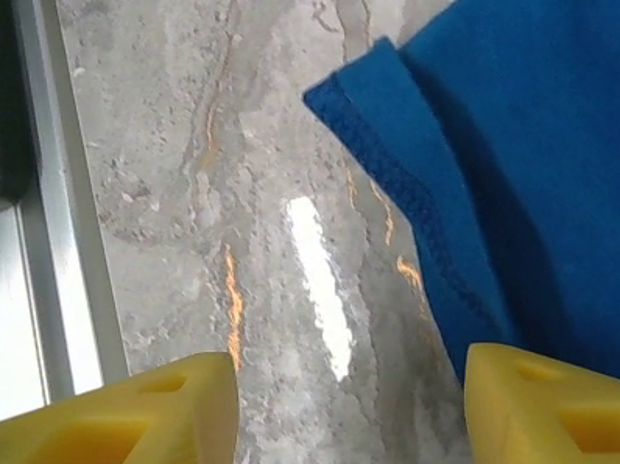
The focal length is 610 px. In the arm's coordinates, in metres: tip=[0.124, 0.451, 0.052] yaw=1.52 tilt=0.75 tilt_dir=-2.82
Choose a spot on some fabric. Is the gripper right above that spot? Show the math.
Fabric: pixel (602, 142)
Spot straight below the gripper: (401, 356)
Offset right in the image ≈ 0.041 m
Offset up in the image ≈ 0.040 m
Image right, in the arm's axes = (cos(yaw), sin(yaw)) = (cos(1.52), sin(1.52)) = (0.051, 0.999)
Image up, in the arm's axes = (-sin(yaw), cos(yaw)) = (-0.999, 0.051)
Move = offset right × image right + offset up × image up = 0.041 × (0.051, 0.999) + 0.040 × (-0.999, 0.051) = (-0.038, 0.043) m
Goal = tip + move = (0.124, 0.451) + (-0.038, 0.043) = (0.086, 0.494) m
Length of the move = √((-0.038)² + 0.043²) = 0.057 m
Lined up (within 0.02 m)? 0.057 ≥ 0.02, so no
